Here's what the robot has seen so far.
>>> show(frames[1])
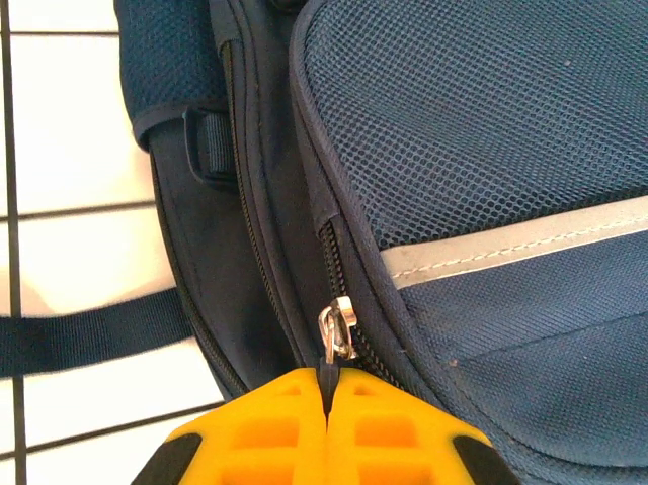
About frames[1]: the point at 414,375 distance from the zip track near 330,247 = 1.4in.
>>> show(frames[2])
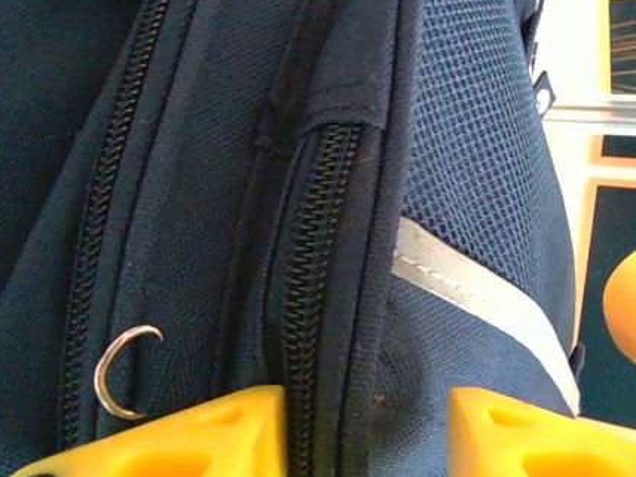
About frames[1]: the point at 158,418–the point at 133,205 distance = 3.9in.
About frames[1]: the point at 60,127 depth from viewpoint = 7.8in.
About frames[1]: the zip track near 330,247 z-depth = 4.0in.
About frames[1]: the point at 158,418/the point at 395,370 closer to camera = The point at 395,370.
